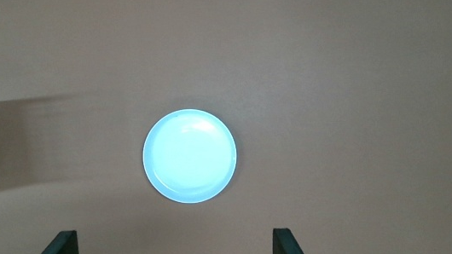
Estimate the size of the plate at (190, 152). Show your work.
True size ≈ 18.4 cm
Edge pixels: (189, 109), (189, 202)
Size in the image = 202 − 109 = 93 px
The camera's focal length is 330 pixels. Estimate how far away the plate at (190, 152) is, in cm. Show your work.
Depth = focal length × true size ÷ size in the image = 330 × 18.4 ÷ 93 = 65.3 cm
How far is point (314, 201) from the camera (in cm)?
66.4
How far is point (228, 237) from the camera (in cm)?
65.9
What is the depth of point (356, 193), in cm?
66.5
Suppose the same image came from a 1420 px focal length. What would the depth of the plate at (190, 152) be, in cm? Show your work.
Depth = focal length × true size ÷ size in the image = 1420 × 18.4 ÷ 93 = 280.9 cm
